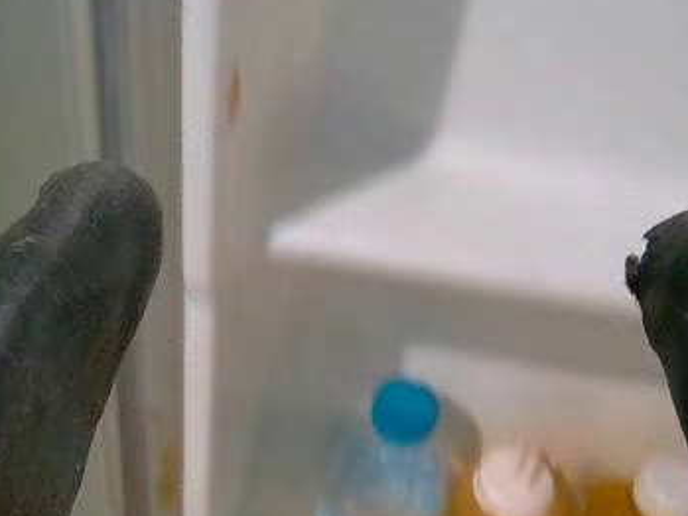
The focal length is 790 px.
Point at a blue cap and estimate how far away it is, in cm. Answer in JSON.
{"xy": [407, 406], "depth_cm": 34.2}
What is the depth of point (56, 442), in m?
0.071
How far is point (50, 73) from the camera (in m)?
0.344
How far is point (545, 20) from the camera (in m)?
0.274
